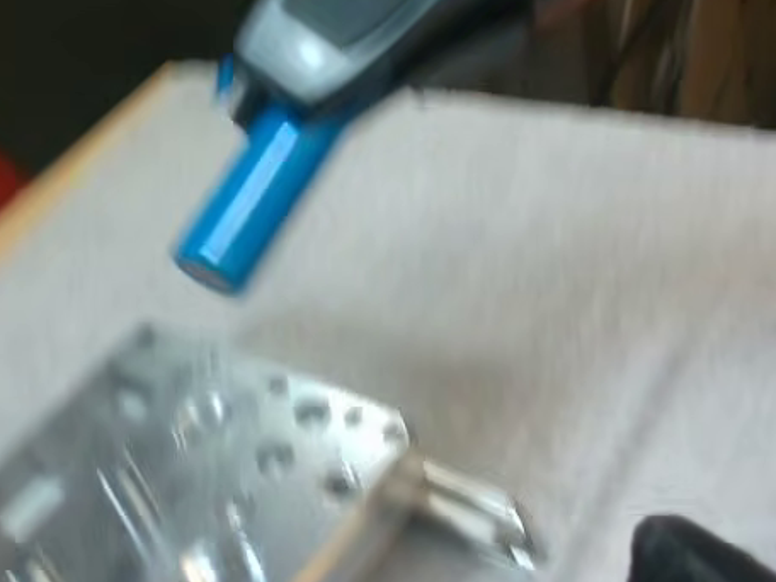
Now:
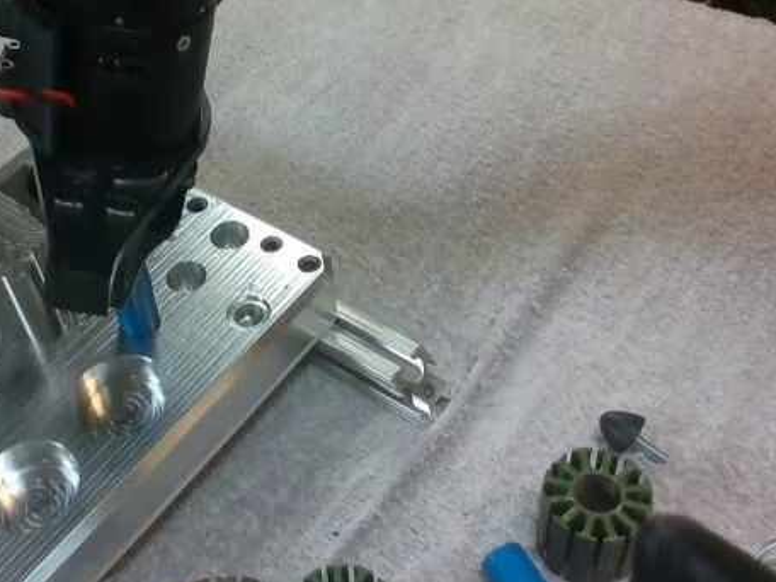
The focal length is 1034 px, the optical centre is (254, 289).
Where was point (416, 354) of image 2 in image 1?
[511, 509]
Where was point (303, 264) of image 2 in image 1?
[386, 432]
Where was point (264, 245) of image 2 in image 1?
[347, 419]
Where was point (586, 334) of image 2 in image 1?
[683, 471]
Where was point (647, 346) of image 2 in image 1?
[748, 477]
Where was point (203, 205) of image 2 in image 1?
[284, 387]
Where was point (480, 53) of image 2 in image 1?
[535, 204]
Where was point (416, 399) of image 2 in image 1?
[518, 556]
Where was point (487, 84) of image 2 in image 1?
[546, 233]
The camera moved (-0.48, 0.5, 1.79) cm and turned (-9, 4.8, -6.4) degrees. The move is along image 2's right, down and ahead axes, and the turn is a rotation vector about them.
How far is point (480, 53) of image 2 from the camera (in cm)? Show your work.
Same point in image 1: (535, 204)
Lens distortion: small
Without the rotation = (535, 204) rotated by (9, -4.8, 6.4) degrees = (466, 68)
Shift in y = 68 - 53 = 15 px
Pixels from centre = 68 - 289 = -221 px
Depth = (focal length * move down - pixels from centre * move ahead) / shift = (1034 * 0.5 - (-221) * 1.79) / 15 = (517 - (-395.59)) / 15 = 912.59 / 15 = 60.8 cm
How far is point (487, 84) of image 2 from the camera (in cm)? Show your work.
Same point in image 1: (546, 233)
Lens distortion: small
Without the rotation = (546, 233) rotated by (9, -4.8, 6.4) degrees = (472, 99)
Shift in x = 472 - 487 = -15 px
Pixels from centre = 472 - 254 = 218 px
Depth = (focal length * move right - pixels from centre * move ahead) / shift = (1034 * (-0.48) - 218 * 1.79) / (-15) = (-496.32 - 390.22) / (-15) = -886.54 / (-15) = 59.1 cm
